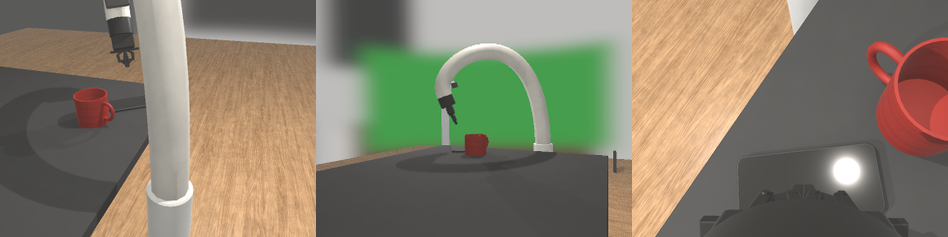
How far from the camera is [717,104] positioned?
118.8 centimetres

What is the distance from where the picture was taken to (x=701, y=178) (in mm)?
299

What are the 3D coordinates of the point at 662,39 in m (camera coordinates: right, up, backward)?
(-0.635, 0.393, -1.327)

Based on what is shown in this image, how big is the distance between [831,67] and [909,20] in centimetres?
11.4

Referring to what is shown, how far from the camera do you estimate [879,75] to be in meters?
0.28

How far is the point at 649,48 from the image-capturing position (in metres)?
1.32

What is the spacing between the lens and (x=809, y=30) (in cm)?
33.4

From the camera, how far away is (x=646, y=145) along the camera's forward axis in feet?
3.87

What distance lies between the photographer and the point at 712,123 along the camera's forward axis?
116.6 cm

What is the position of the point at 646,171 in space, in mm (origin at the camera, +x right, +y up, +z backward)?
(-612, -224, -1145)

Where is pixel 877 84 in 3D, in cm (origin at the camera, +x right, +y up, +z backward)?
(10.2, 4.0, -30.2)

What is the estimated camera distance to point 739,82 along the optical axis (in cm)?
120.4

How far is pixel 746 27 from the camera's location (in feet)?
4.21
